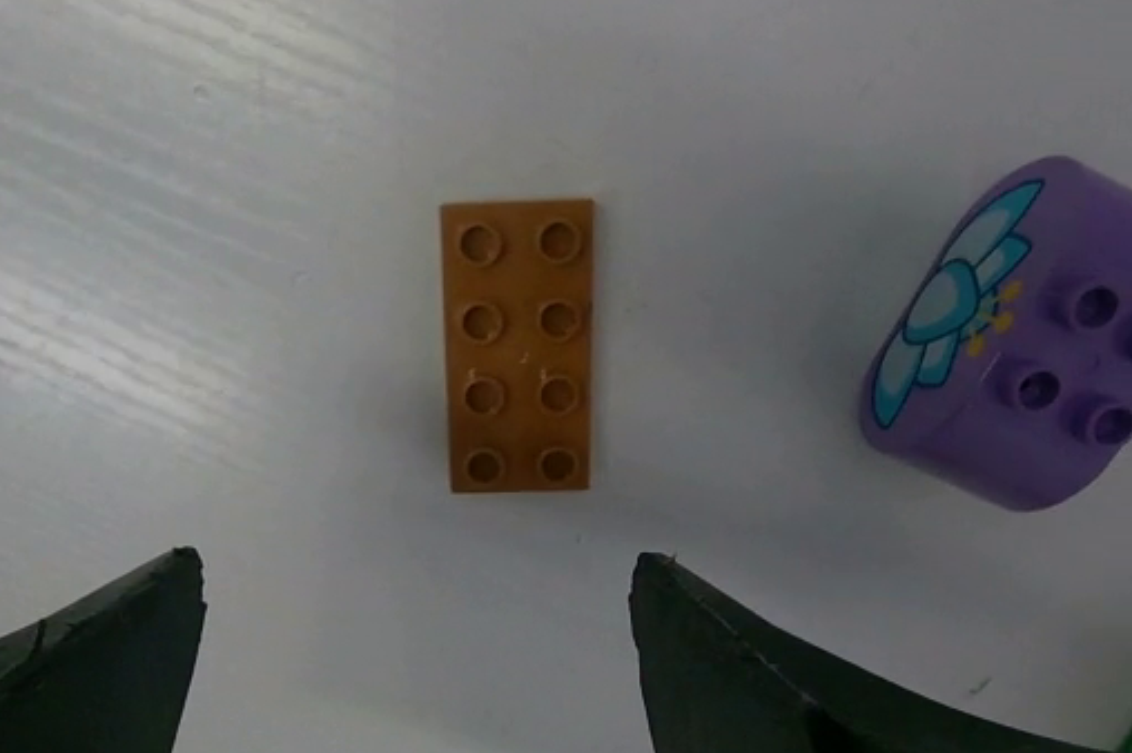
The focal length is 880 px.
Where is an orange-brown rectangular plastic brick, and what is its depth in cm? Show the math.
Pixel: (518, 261)
Opposite edges: (518, 203), (518, 489)
Span in pixels = 489 - 203 = 286 px
Actual span ≈ 6.2 cm
Distance from the camera = focal length · actual span / span in pixels = 880 · 6.2 / 286 = 19.1 cm
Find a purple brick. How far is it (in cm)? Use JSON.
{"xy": [1001, 379], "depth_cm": 15.7}
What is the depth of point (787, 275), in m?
0.189
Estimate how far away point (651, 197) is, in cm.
18.5
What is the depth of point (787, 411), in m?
0.199
